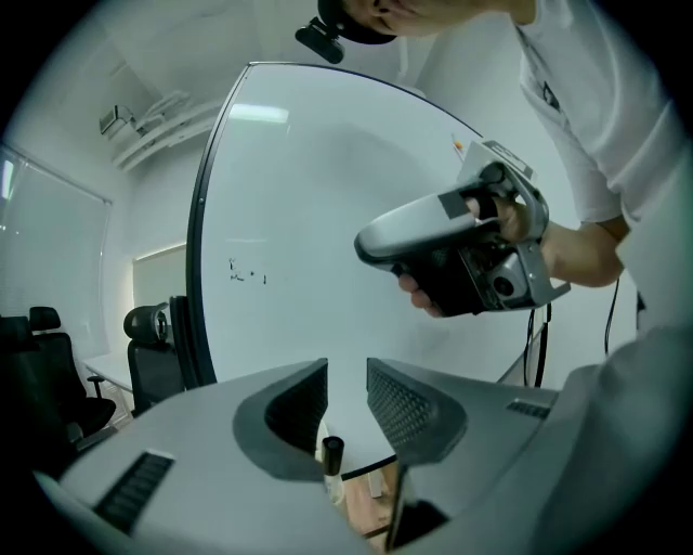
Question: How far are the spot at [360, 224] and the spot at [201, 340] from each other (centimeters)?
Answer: 23.9 cm.

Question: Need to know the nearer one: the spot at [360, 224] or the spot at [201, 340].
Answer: The spot at [201, 340].

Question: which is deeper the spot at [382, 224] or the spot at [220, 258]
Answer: The spot at [220, 258].

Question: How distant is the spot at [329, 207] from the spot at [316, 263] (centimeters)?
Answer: 7.8 cm.

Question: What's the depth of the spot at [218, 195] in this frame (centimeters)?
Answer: 15.8 cm.

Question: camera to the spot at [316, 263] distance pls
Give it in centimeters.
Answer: 19.1 cm.

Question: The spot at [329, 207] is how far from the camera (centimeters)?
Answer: 20.3 cm.

